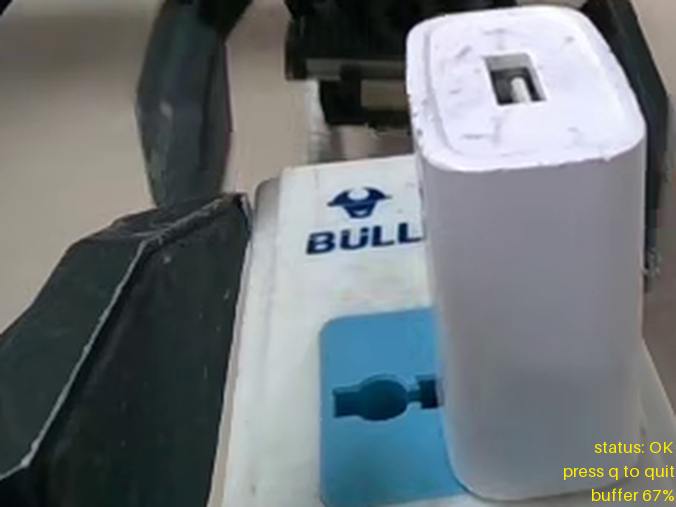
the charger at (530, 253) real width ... 2.1 cm.
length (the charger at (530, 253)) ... 6.0 cm.
